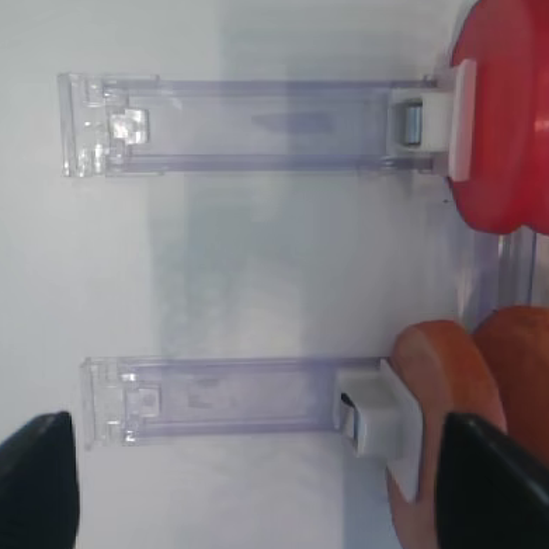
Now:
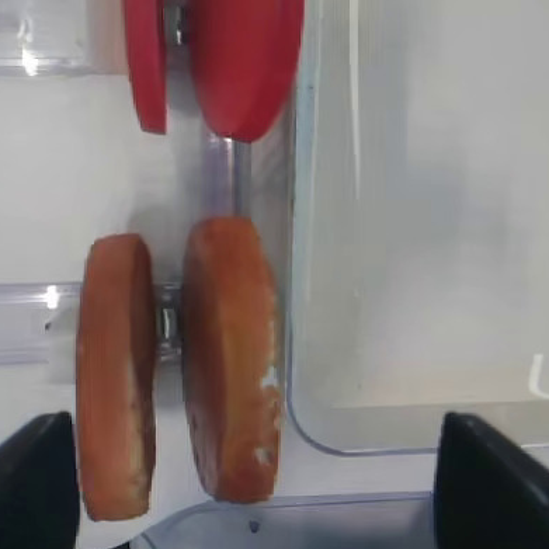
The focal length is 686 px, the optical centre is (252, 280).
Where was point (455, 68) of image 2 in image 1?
out of view
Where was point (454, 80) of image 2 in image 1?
out of view
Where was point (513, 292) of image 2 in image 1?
out of view
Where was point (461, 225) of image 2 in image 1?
out of view
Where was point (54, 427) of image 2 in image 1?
on the gripper
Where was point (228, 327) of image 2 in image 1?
out of view
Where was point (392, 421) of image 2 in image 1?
out of view
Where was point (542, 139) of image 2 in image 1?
out of view
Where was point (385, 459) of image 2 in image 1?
out of view
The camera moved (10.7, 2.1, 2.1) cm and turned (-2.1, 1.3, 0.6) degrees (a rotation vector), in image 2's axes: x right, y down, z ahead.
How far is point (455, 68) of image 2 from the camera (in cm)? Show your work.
In image 1: out of view, so can't triangulate
Estimated depth ≈ 26.8 cm
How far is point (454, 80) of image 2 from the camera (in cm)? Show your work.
In image 1: out of view, so can't triangulate
Estimated depth ≈ 27.0 cm
